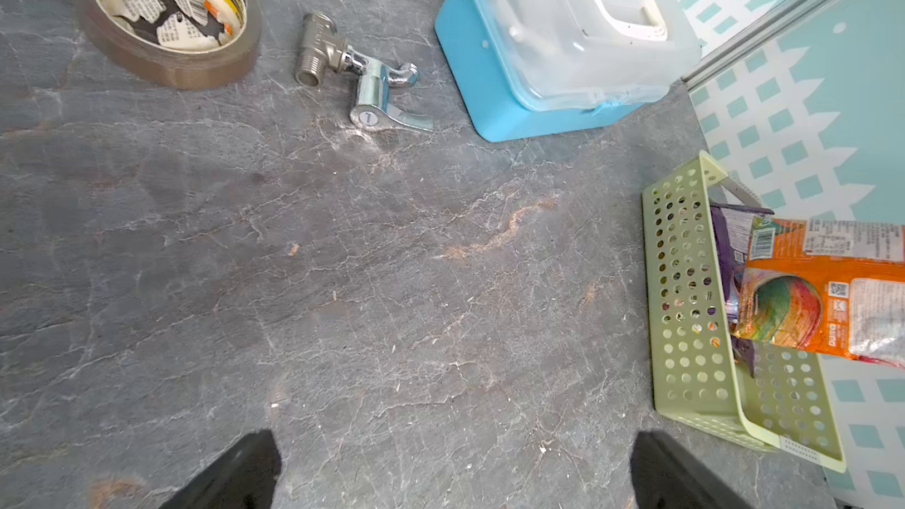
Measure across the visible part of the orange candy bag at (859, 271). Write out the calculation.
Real size ≈ 12.5 cm
Edges: (855, 359), (862, 222)
Apparent size = √((862 − 855)² + (359 − 222)²) = 137 px
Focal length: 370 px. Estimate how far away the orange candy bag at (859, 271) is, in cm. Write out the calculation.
Depth = focal length × real size ÷ apparent size = 370 × 12.5 ÷ 137 = 33.8 cm
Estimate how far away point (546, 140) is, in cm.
43.3
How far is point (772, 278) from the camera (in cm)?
38.8
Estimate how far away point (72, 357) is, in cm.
18.2
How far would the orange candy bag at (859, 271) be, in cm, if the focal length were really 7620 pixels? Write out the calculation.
Depth = focal length × real size ÷ apparent size = 7620 × 12.5 ÷ 137 = 695.3 cm
